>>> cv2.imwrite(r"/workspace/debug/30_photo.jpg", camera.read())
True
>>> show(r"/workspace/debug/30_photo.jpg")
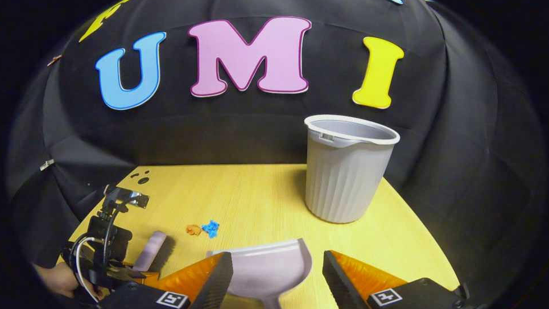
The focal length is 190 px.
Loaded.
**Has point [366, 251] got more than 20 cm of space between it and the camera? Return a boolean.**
true

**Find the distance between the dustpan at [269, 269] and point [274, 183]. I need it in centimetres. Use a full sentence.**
From the dustpan at [269, 269] to point [274, 183] it is 34.8 cm.

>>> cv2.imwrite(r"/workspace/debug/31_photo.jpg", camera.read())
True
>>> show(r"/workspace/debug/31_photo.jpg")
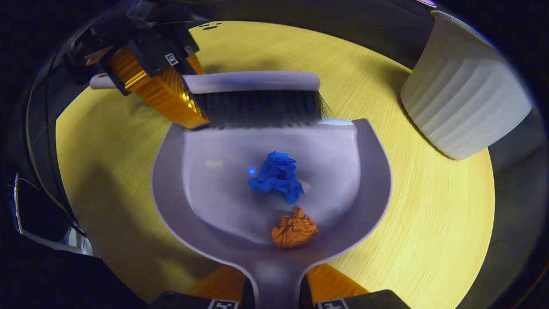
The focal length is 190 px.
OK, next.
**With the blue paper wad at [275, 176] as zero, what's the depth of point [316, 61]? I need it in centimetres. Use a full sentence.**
The depth gap between the blue paper wad at [275, 176] and the farther point [316, 61] is 12.9 cm.

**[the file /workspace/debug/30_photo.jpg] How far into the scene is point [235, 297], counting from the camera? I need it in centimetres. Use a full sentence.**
Point [235, 297] lies at roughly 22.6 cm from the camera.

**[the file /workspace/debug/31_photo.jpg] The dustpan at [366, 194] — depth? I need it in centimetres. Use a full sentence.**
The dustpan at [366, 194] sits 14.0 cm from the camera.

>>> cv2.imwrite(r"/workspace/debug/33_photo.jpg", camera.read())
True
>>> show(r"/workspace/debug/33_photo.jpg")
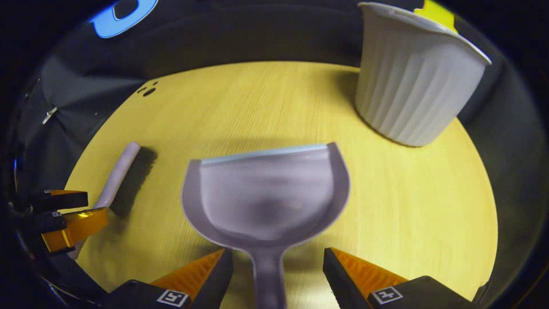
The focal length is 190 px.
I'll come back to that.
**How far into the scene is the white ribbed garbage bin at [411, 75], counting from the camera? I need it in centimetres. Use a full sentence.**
The white ribbed garbage bin at [411, 75] has a depth from the camera of 14.7 cm.

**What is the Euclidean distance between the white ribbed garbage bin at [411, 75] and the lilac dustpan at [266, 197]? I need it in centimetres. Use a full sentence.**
The real-world distance between the white ribbed garbage bin at [411, 75] and the lilac dustpan at [266, 197] is approximately 24.3 cm.

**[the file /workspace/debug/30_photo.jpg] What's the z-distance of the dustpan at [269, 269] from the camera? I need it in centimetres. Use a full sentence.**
From where the picture was taken, the dustpan at [269, 269] is about 29.4 cm away.

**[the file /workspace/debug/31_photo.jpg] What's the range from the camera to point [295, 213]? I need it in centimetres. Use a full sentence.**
The camera is separated from point [295, 213] by 14.6 cm.

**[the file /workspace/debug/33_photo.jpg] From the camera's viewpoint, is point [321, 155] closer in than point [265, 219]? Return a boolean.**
false

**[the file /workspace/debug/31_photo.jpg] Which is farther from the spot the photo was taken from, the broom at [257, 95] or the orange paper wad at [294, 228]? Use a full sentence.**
Of the broom at [257, 95] and the orange paper wad at [294, 228], the one with the larger depth is the broom.

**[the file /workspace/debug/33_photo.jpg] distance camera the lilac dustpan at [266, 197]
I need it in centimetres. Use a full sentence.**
Measured from the camera, the lilac dustpan at [266, 197] is 20.6 cm away.

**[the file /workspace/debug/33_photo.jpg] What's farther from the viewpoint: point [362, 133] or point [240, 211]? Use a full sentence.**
Of point [362, 133] and point [240, 211], the one sitting further away is point [362, 133].

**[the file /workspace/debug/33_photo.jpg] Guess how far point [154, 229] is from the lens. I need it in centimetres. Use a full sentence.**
Relative to the camera, point [154, 229] sits at a depth of 18.9 cm.

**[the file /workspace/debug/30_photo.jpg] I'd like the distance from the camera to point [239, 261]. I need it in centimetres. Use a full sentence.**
From where the picture was taken, point [239, 261] is about 30.9 cm away.

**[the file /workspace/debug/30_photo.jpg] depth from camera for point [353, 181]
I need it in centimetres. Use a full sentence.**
The image puts point [353, 181] at a depth of 34.6 cm.

